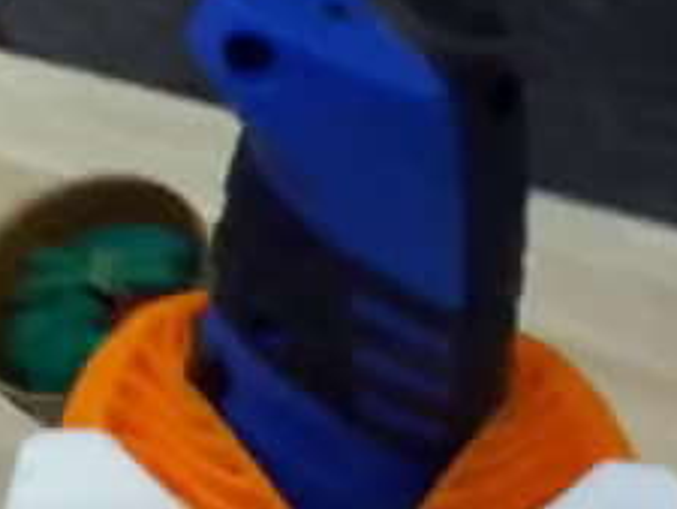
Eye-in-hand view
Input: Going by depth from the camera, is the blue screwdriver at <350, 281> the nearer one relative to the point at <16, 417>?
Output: yes
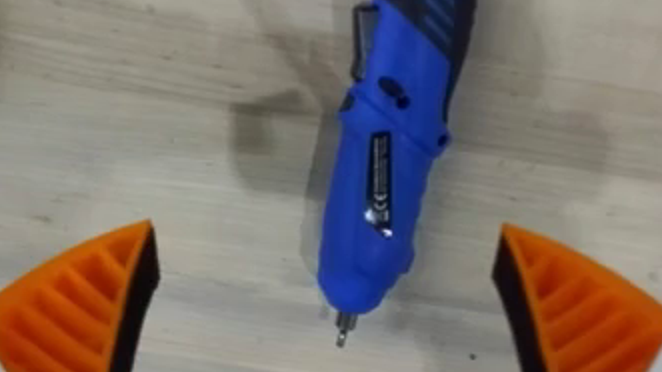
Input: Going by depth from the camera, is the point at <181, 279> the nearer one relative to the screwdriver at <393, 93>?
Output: no
